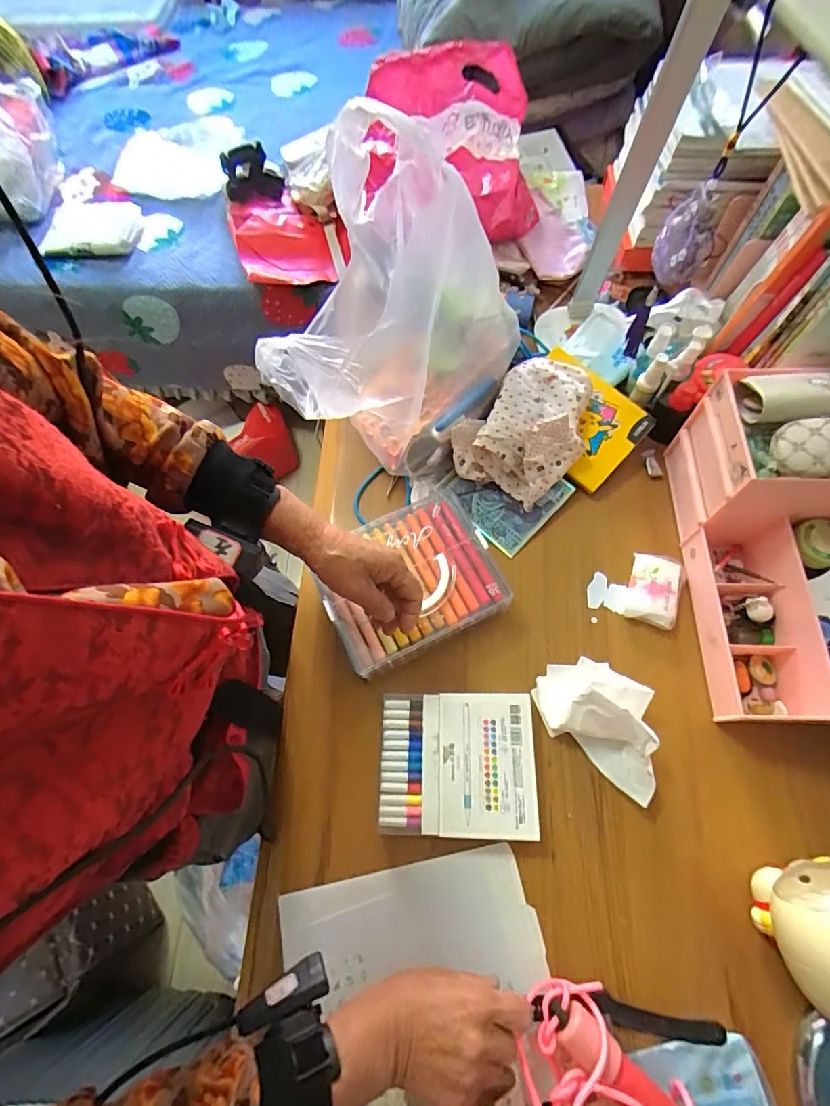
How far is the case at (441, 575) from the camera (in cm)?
57.7
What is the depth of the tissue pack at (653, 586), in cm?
59.4
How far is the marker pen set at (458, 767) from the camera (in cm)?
52.3
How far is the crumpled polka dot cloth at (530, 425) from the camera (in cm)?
64.5
